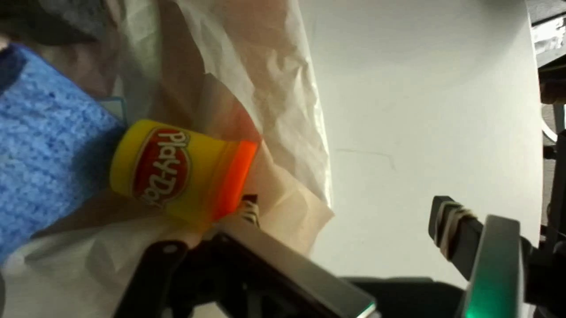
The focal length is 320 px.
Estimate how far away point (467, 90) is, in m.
0.207
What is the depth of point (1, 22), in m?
0.153
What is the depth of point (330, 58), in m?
0.192
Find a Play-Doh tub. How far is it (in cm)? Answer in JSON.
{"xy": [163, 170], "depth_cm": 13.4}
